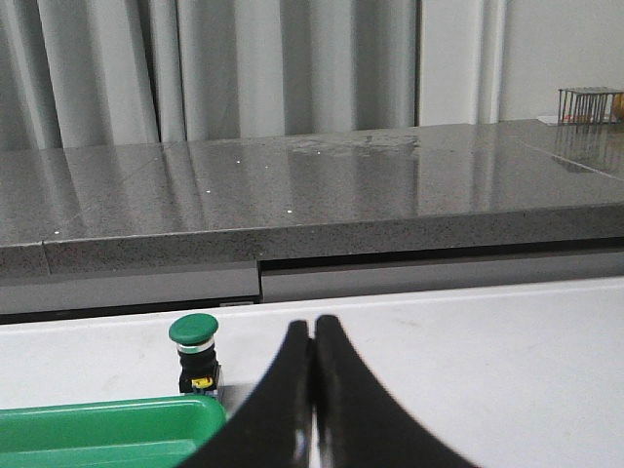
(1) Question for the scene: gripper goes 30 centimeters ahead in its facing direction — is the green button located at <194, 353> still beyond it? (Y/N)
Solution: N.
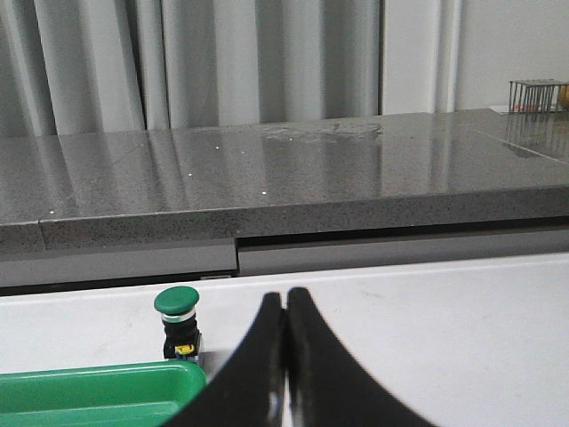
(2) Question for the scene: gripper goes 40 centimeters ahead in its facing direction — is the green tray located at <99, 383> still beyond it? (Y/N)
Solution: N.
